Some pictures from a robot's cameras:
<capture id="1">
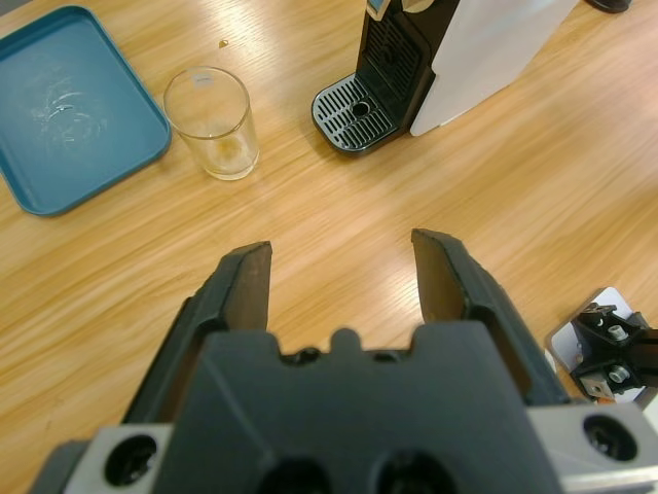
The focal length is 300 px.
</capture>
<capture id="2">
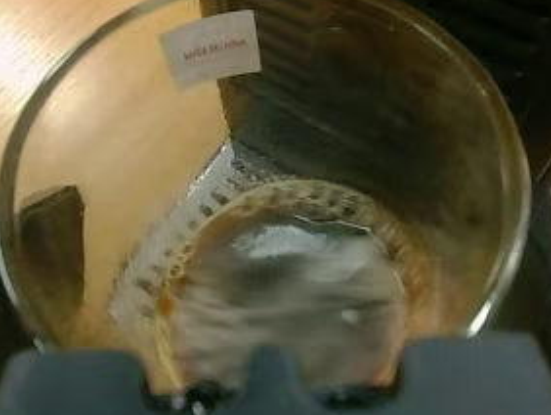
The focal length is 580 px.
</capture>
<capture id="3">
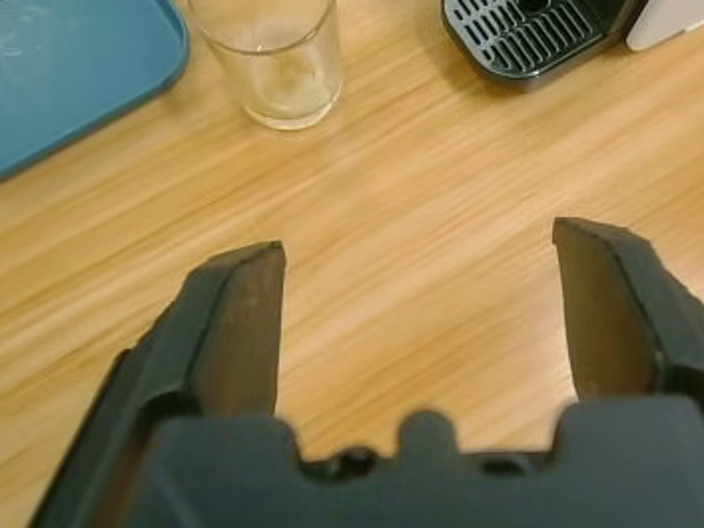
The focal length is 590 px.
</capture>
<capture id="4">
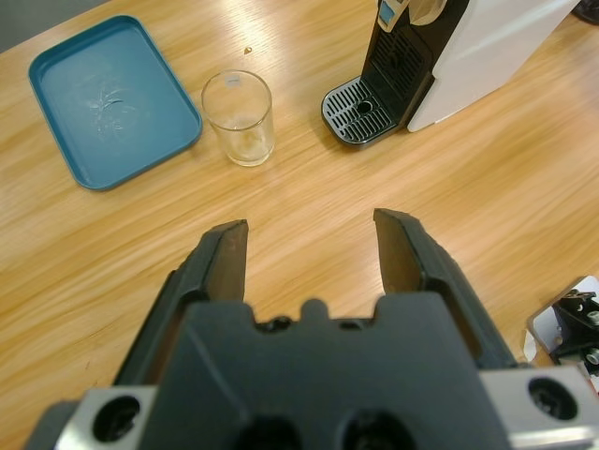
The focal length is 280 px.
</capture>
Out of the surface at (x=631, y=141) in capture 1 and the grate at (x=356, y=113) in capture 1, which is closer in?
The grate at (x=356, y=113) in capture 1
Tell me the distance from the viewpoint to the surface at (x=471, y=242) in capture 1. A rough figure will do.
349 mm
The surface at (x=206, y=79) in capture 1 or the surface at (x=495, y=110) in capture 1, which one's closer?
The surface at (x=206, y=79) in capture 1
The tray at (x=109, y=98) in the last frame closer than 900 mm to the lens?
Yes
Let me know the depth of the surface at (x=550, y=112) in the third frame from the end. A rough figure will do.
99 mm
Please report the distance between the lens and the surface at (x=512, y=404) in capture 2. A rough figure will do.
52 mm
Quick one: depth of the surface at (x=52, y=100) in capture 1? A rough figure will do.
332 mm
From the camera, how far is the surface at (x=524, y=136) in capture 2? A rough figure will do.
107 mm
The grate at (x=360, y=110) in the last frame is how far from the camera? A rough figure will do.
360 mm
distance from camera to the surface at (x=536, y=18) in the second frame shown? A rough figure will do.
86 mm
